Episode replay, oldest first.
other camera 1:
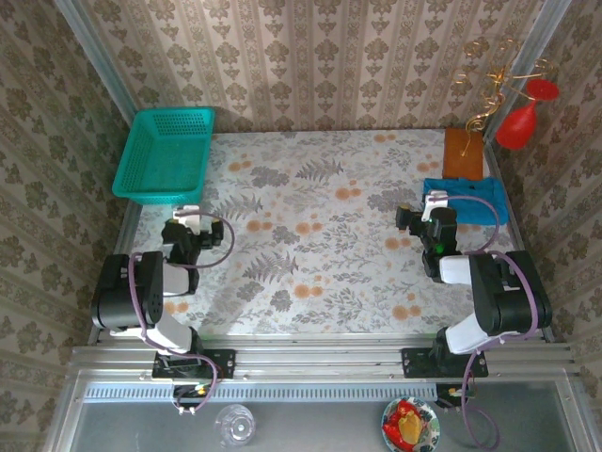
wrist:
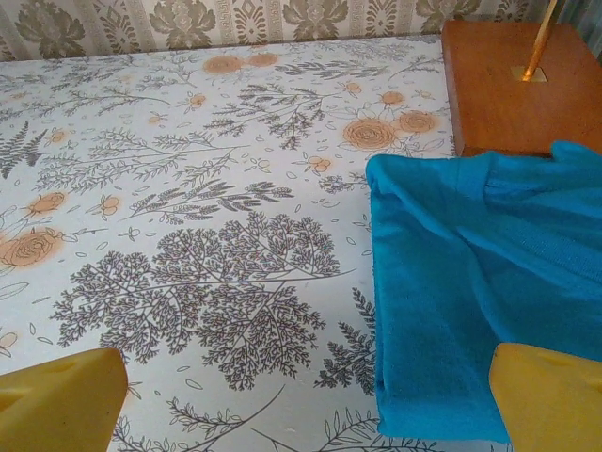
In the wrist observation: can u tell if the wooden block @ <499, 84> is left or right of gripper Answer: Right
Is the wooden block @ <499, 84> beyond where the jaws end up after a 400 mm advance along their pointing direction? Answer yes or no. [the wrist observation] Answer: No
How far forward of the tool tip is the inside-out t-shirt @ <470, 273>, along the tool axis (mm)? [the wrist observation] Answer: Roughly 67 mm
